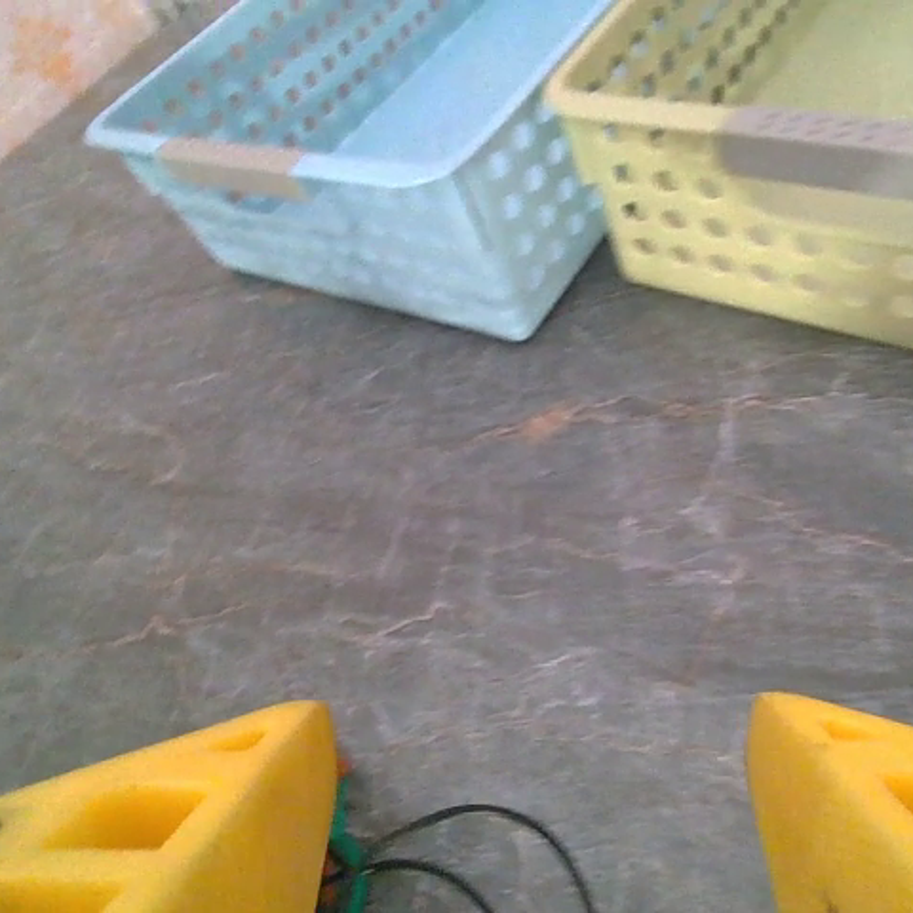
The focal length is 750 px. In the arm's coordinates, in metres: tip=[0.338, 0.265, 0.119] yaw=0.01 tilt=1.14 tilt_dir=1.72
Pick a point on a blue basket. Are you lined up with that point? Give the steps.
Blue basket: pixel (432, 204)
Spot straight below the gripper: (663, 867)
Gap right in the image ≈ -0.040 m
Gap up in the image ≈ 0.167 m
Image right, in the arm's axes = (cos(yaw), sin(yaw)) = (cos(0.01), sin(0.01)) = (1.000, 0.010)
Image up, in the arm's axes = (-sin(yaw), cos(yaw)) = (-0.010, 1.000)
Move = gap right × image right + gap up × image up = -0.040 × (1.000, 0.010) + 0.167 × (-0.010, 1.000) = (-0.042, 0.167) m
Target = tip + move = (0.338, 0.265) + (-0.042, 0.167) = (0.296, 0.432) m
Distance to move = √((-0.042)² + 0.167²) = 0.172 m
Lined up (within 0.02 m)? 0.172 ≥ 0.02, so no
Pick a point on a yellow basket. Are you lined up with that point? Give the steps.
Yellow basket: pixel (778, 156)
Spot straight below the gripper: (663, 867)
Gap right in the image ≈ 0.056 m
Gap up in the image ≈ 0.140 m
Image right, in the arm's axes = (cos(yaw), sin(yaw)) = (cos(0.01), sin(0.01)) = (1.000, 0.010)
Image up, in the arm's axes = (-sin(yaw), cos(yaw)) = (-0.010, 1.000)
Move = gap right × image right + gap up × image up = 0.056 × (1.000, 0.010) + 0.140 × (-0.010, 1.000) = (0.055, 0.141) m
Target = tip + move = (0.338, 0.265) + (0.055, 0.141) = (0.393, 0.406) m
Distance to move = √(0.055² + 0.141²) = 0.151 m
Lined up (within 0.02 m)? 0.151 ≥ 0.02, so no
